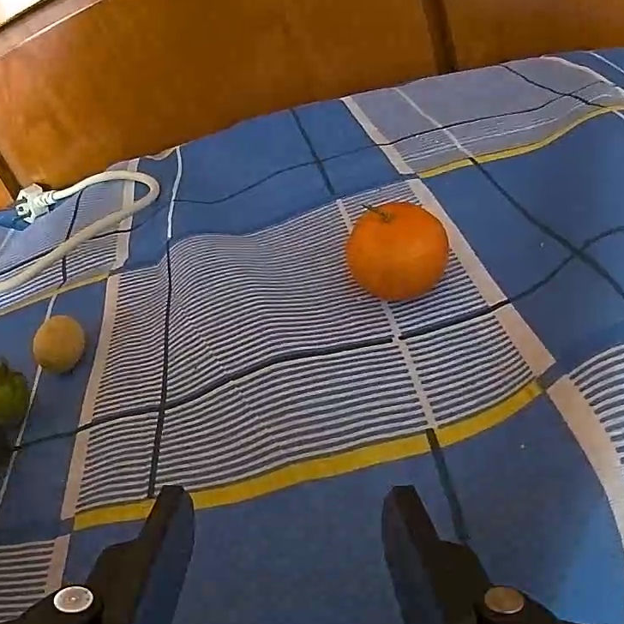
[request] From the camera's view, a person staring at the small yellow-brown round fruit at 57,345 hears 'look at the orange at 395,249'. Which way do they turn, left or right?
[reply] right
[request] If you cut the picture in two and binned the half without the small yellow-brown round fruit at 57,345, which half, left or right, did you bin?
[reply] right
